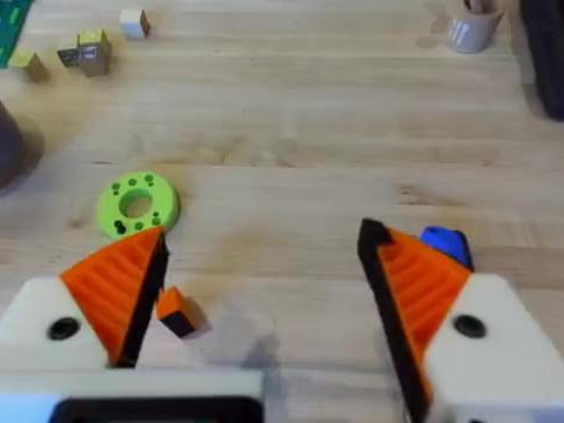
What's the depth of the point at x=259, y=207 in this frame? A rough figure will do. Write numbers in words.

fifty centimetres

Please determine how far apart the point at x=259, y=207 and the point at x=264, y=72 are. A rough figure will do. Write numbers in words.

twenty-one centimetres

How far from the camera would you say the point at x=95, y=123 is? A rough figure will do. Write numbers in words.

fifty-six centimetres

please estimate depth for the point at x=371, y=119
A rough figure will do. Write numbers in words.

fifty-six centimetres

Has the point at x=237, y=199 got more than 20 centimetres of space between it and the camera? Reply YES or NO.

YES

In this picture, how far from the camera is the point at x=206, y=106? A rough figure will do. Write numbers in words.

fifty-seven centimetres

